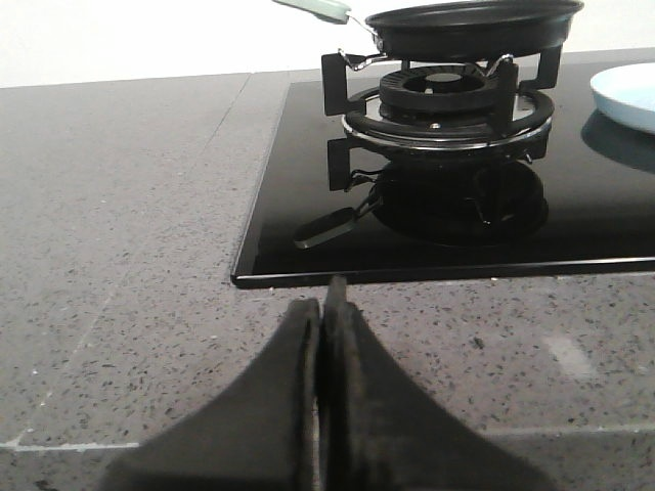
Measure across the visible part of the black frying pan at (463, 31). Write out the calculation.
Real size ≈ 13.3 cm
Edge pixels: (380, 37), (570, 23)
Size in the image = √((570 − 380)² + (37 − 23)²) = 191 px
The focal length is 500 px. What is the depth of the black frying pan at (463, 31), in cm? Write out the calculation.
Distance = focal length × real size / size in the image = 500 × 13.3 / 191 = 34.8 cm
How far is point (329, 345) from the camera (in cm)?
10.9
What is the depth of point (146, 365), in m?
0.201
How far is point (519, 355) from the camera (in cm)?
19.2
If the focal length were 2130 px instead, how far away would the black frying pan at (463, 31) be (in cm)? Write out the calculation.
Distance = focal length × real size / size in the image = 2130 × 13.3 / 191 = 148.3 cm
